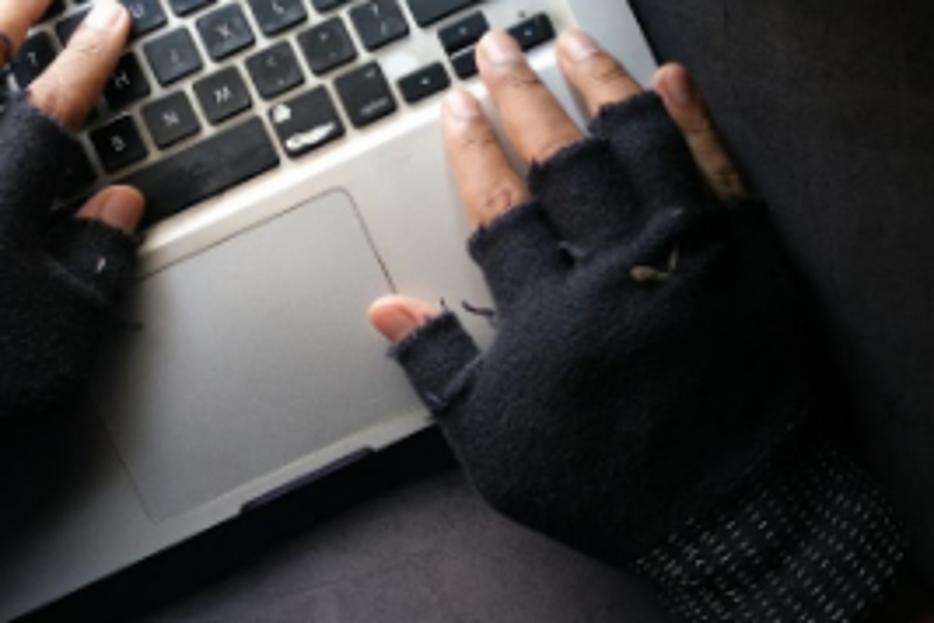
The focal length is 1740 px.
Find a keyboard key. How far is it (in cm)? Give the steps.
Pixel: (204, 169)
Opposite edges: (145, 197), (271, 138)
Apparent size = √((271 - 145)² + (197 - 138)²) = 139 px
Physical size ≈ 4.5 cm
Depth = focal length · physical size / apparent size = 1740 · 4.5 / 139 = 56.3 cm
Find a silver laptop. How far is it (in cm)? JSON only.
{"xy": [204, 113], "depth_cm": 56.7}
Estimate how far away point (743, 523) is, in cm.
56.9
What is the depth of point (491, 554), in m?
0.629
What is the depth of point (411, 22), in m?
0.566
